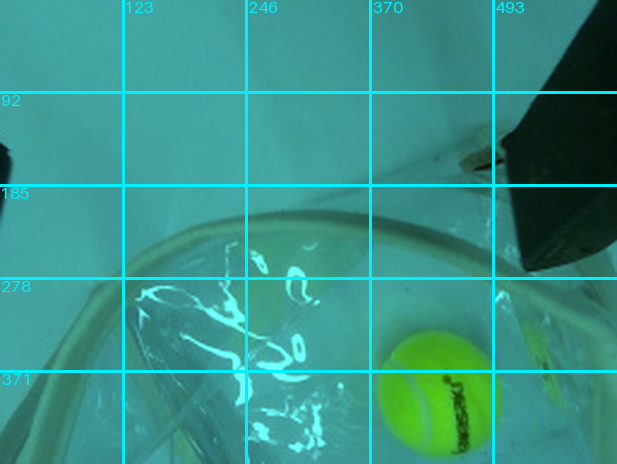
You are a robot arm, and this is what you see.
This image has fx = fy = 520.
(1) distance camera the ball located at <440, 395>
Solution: 27.2 centimetres
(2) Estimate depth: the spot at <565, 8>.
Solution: 28.9 centimetres
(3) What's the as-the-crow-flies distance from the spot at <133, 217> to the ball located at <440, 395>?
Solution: 19.8 centimetres
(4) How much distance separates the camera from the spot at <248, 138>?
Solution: 29.8 centimetres
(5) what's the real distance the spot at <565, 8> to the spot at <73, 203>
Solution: 29.7 centimetres
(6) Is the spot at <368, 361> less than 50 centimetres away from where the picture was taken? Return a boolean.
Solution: true
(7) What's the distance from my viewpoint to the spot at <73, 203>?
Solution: 30.0 centimetres
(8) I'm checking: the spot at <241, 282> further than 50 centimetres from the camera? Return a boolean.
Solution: false
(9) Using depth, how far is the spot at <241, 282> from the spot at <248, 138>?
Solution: 8.5 centimetres
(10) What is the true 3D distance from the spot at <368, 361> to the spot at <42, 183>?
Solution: 22.1 centimetres
